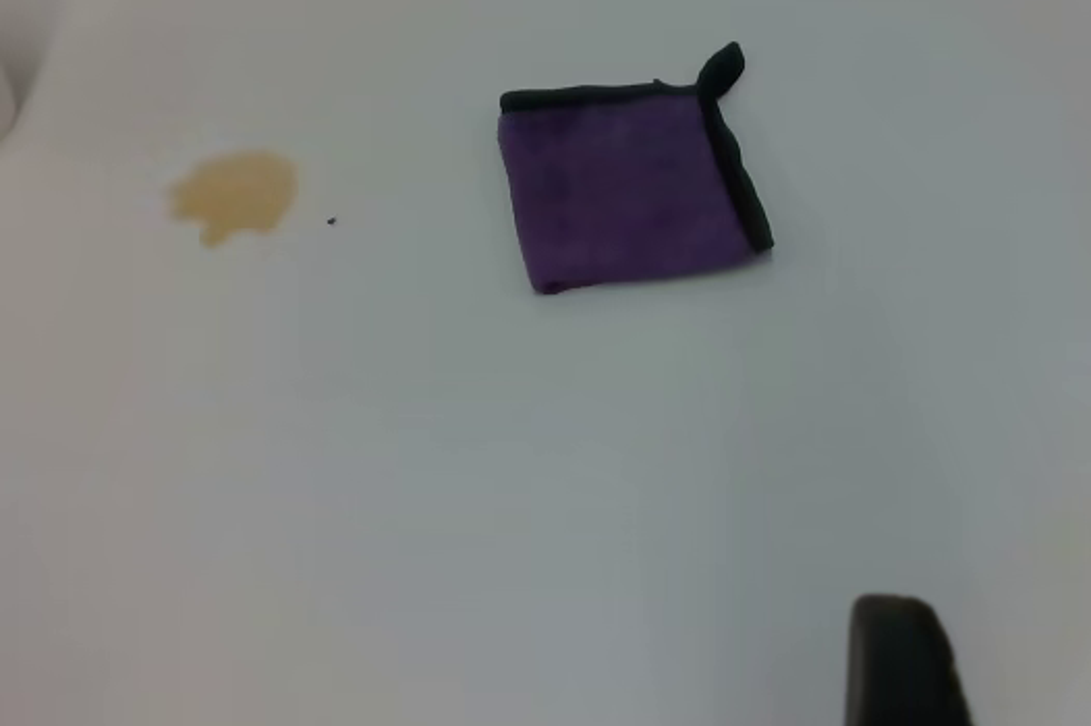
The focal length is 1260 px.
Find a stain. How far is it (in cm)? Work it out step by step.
Position in the image: (241, 191)
Opposite edges: (172, 213), (295, 181)
Size in pixels = sqrt((295 - 172)^2 + (213 - 181)^2) = 127 px
Actual size: about 5.7 cm
Distance from the camera = focal length * actual size / size in pixels = 1260 * 5.7 / 127 = 56.6 cm
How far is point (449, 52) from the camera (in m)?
0.642
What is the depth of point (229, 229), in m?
0.583
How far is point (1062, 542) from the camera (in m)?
0.504
